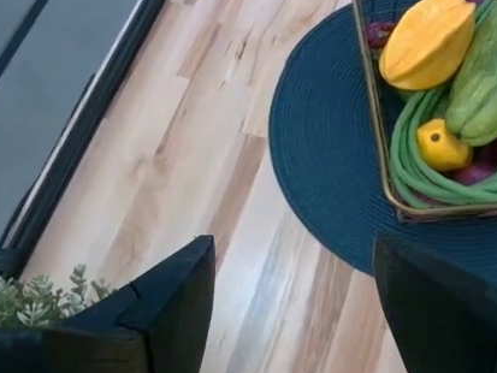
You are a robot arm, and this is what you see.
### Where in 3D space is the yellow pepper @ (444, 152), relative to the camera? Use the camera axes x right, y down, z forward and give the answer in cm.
[15.9, -2.7, 33.1]

